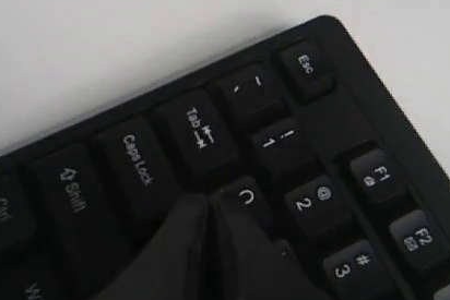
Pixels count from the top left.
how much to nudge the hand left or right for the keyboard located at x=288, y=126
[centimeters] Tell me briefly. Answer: Estimate: 2.3 centimeters to the right.
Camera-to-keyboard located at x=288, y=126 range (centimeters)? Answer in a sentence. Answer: It's 15.2 centimeters away.
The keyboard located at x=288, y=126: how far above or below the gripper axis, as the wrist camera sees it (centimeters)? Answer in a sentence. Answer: The keyboard located at x=288, y=126 is 1.6 centimeters up.
